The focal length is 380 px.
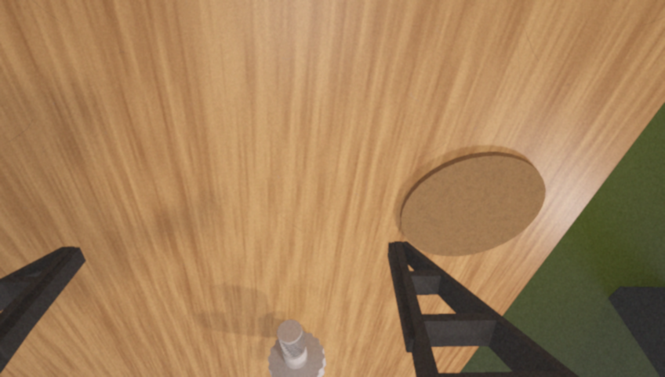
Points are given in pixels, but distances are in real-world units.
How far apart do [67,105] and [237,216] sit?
0.10 m

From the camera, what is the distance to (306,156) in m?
0.21

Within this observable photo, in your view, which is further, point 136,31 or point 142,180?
point 142,180

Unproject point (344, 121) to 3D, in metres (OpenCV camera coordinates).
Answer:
(0.006, -0.034, 0.197)

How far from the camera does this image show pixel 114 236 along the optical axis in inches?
9.69

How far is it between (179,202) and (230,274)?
3.00 inches

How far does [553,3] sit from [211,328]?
1.070 feet

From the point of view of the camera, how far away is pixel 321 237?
25.8 centimetres

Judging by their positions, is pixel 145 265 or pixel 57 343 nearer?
pixel 145 265

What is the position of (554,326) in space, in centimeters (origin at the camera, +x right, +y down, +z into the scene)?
(111.4, 69.2, 193.3)

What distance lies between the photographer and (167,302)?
300 mm

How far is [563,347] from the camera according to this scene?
2.10 metres

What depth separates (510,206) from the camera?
241mm

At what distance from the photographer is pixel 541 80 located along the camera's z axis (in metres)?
0.19

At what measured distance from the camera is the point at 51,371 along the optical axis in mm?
367

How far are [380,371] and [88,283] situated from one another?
0.29 metres

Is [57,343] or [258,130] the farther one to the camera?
[57,343]
